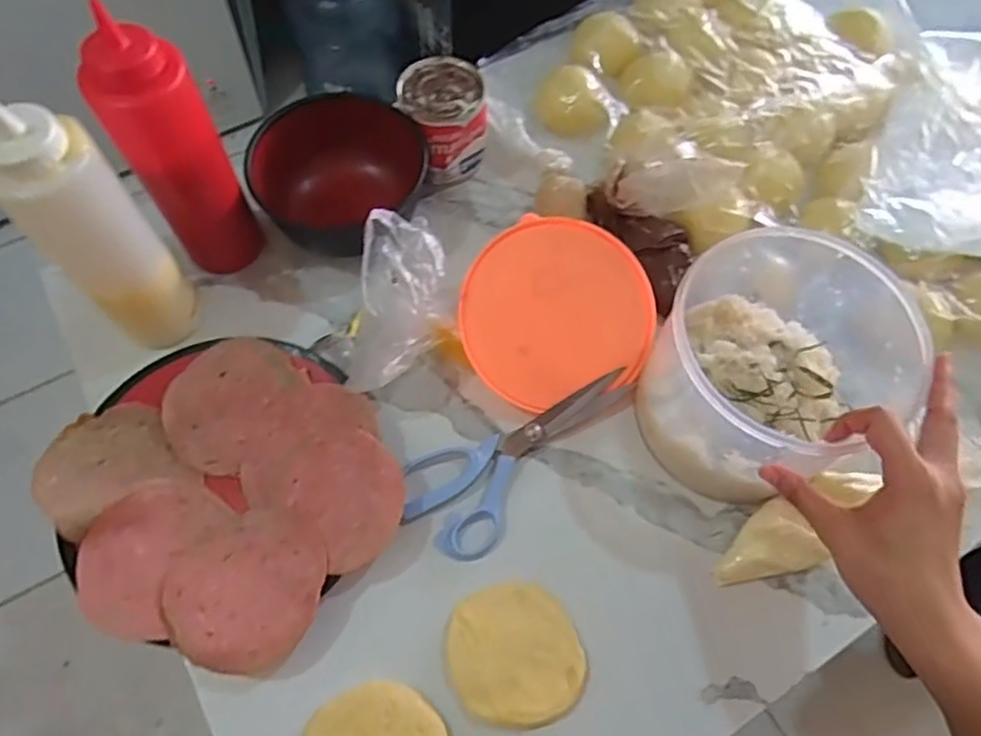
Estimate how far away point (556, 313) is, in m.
0.507
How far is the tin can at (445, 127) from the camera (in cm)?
58.5
